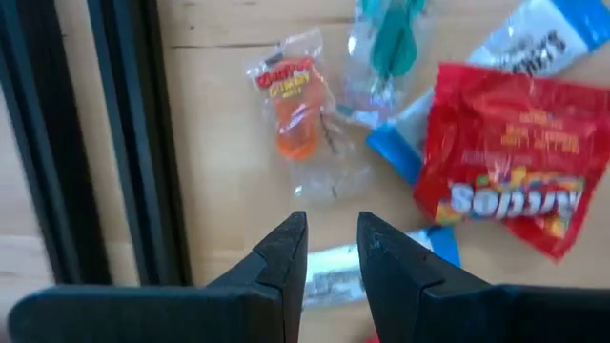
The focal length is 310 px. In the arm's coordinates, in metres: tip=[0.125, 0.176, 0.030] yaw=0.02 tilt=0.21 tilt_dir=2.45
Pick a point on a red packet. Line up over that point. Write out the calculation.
Red packet: pixel (501, 166)
Spot straight below the gripper: (342, 193)
Error right in the picture ~ 0.065 m
Error up in the picture ~ 0.019 m
Picture right, in the arm's axes = (cos(yaw), sin(yaw)) = (cos(0.02), sin(0.02)) = (1.000, 0.020)
Picture up, in the arm's axes = (-sin(yaw), cos(yaw)) = (-0.020, 1.000)
Move = error right * picture right + error up * picture up = 0.065 * (1.000, 0.020) + 0.019 * (-0.020, 1.000) = (0.065, 0.020) m
Goal = tip + move = (0.125, 0.176) + (0.065, 0.020) = (0.190, 0.196) m
Length of the move = sqrt(0.065**2 + 0.020**2) = 0.068 m
Lined up before the move (within 0.02 m)? 0.068 >= 0.02, so no
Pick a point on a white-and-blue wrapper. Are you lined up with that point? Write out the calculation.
White-and-blue wrapper: pixel (334, 273)
Spot straight below the gripper: (342, 193)
Error right in the picture ~ -0.003 m
Error up in the picture ~ -0.039 m
Picture right, in the arm's axes = (cos(yaw), sin(yaw)) = (cos(0.02), sin(0.02)) = (1.000, 0.020)
Picture up, in the arm's axes = (-sin(yaw), cos(yaw)) = (-0.020, 1.000)
Move = error right * picture right + error up * picture up = -0.003 * (1.000, 0.020) + (-0.039) * (-0.020, 1.000) = (-0.002, -0.039) m
Goal = tip + move = (0.125, 0.176) + (-0.002, -0.039) = (0.123, 0.137) m
Length of the move = sqrt((-0.002)**2 + (-0.039)**2) = 0.039 m
Lined up (within 0.02 m)? 0.039 >= 0.02, so no
